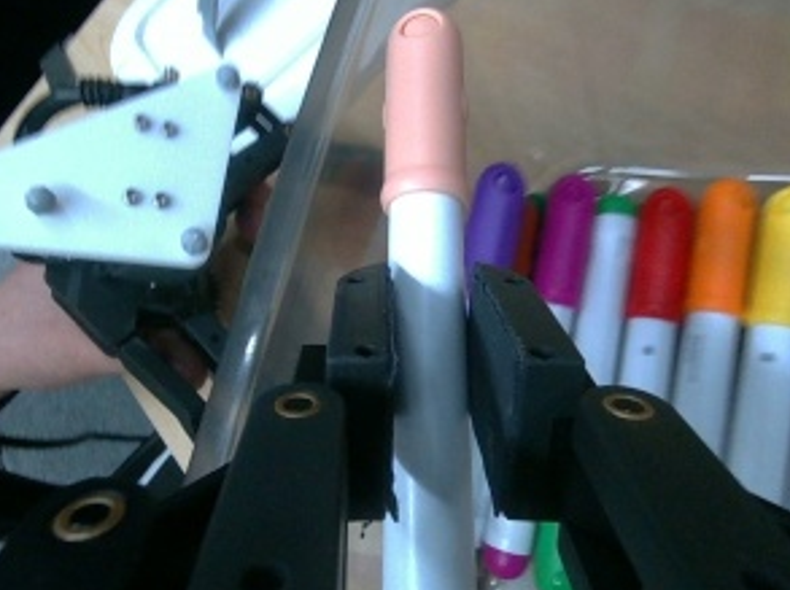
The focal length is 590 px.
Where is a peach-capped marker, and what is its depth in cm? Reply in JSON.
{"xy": [430, 540], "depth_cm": 8.6}
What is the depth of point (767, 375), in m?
0.17
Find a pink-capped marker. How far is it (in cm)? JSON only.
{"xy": [567, 216], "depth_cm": 19.7}
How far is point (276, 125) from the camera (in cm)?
23.8
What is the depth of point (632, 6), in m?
0.24
